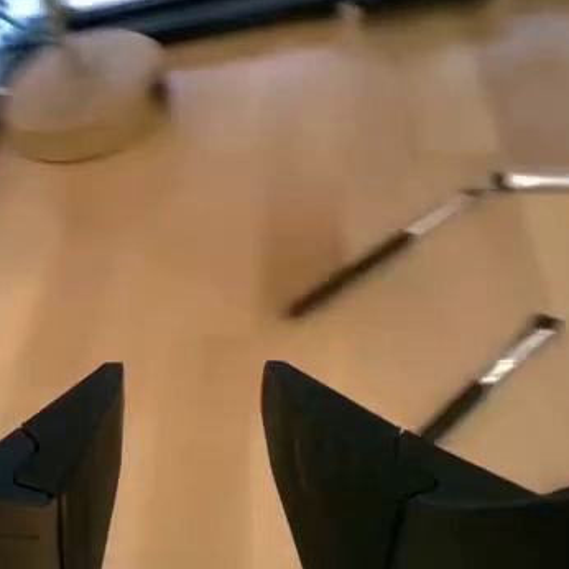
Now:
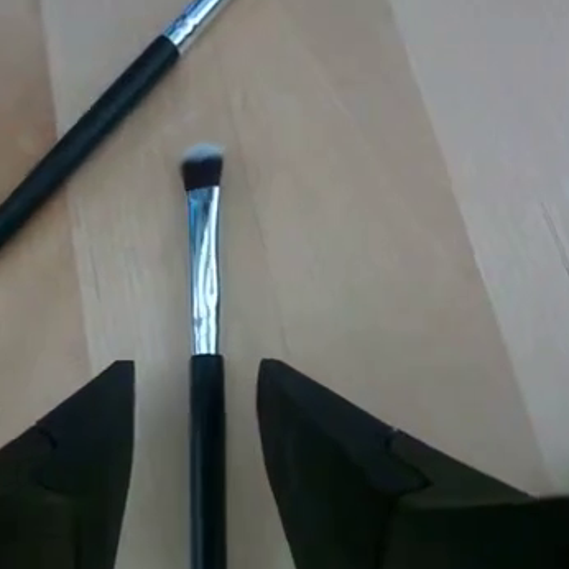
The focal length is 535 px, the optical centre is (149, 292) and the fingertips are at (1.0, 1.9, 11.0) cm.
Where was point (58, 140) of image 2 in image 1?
[342, 264]
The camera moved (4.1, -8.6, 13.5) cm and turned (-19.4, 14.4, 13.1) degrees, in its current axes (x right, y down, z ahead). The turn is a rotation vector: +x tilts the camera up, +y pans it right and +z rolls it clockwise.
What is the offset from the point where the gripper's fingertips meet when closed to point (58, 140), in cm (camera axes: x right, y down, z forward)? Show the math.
Match in image 1: (342, 264)
Lens distortion: small
Corrected for the turn = (342, 264) rotated by (19.4, -14.4, -13.1) degrees = (177, 49)
Shift in x = 177 - 58 = 119 px
Pixels from centre = 177 - 149 = 28 px
Depth = (focal length × move right - pixels from centre × move ahead) / shift = (535 × 4.1 - 28 × 13.5) / 119 = (2193.5 - 378) / 119 = 1815.5 / 119 = 15.3 cm
Right of the camera = (x - centre x) × depth / focal length = (58 - 149) × 15.3 / 535 = -2.6 cm
Down from the camera = (y - centre y) × depth / focal length = (140 - 292) × 15.3 / 535 = -4.3 cm
From the fingertips = (right, down, depth) - fingertips = (-2.6, -4.3, 15.3) - (1.0, 1.9, 11.0) = (-3.6, -6.2, 4.3) cm
Would the fingertips close on that exact spot? no
